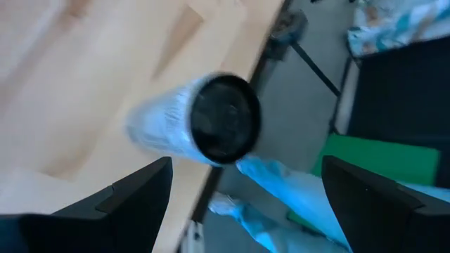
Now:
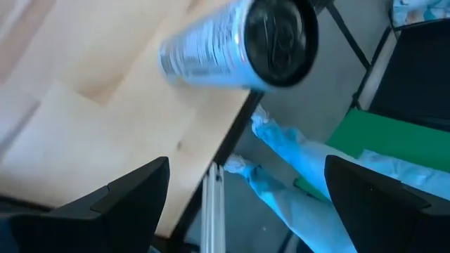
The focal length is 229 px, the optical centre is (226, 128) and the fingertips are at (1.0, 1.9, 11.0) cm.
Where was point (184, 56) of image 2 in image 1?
[145, 133]
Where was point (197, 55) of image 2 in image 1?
[156, 135]
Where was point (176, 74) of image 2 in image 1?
[141, 144]
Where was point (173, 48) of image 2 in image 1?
[136, 122]
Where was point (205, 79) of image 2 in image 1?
[167, 151]
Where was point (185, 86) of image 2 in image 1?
[152, 152]
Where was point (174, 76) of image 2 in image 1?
[140, 144]
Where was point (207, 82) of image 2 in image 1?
[170, 153]
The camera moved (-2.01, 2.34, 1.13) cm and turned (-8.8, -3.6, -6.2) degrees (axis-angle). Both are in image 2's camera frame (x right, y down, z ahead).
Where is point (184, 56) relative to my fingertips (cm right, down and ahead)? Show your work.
In image 1: (145, 133)
Lens distortion: small
With the camera's turn undone = (145, 133) rotated by (8.8, 3.6, 6.2) degrees = (162, 90)
Shift in y = 90 - 56 = 34 px
Pixels from centre = 90 - 128 = -38 px
Depth = (focal length * move down - pixels from centre * move ahead) / shift = (229 * 2.34 - (-38) * 1.13) / 34 = (535.86 - (-42.94)) / 34 = 578.8 / 34 = 17.0 cm
Right of the camera = (x - centre x) * depth / focal length = (184 - 226) * 17.0 / 229 = -3.1 cm
Down from the camera = (y - centre y) * depth / focal length = (56 - 128) * 17.0 / 229 = -5.3 cm
Offset = (right, down, depth) - fingertips = (-3.1, -5.3, 17.0) - (1.0, 1.9, 11.0) = (-4.1, -7.2, 6.0) cm
Would the fingertips close on that exact spot? no
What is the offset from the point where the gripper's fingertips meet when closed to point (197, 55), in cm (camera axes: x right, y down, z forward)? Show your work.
In image 1: (156, 135)
Lens distortion: small
With the camera's turn undone = (156, 135) rotated by (8.8, 3.6, 6.2) degrees = (172, 93)
Shift in y = 93 - 55 = 38 px
Pixels from centre = 93 - 128 = -35 px
Depth = (focal length * move down - pixels from centre * move ahead) / shift = (229 * 2.34 - (-35) * 1.13) / 38 = (535.86 - (-39.55)) / 38 = 575.41 / 38 = 15.1 cm
Right of the camera = (x - centre x) * depth / focal length = (197 - 226) * 15.1 / 229 = -1.9 cm
Down from the camera = (y - centre y) * depth / focal length = (55 - 128) * 15.1 / 229 = -4.8 cm
Offset = (right, down, depth) - fingertips = (-1.9, -4.8, 15.1) - (1.0, 1.9, 11.0) = (-2.9, -6.7, 4.1) cm
Would the fingertips close on that exact spot? no
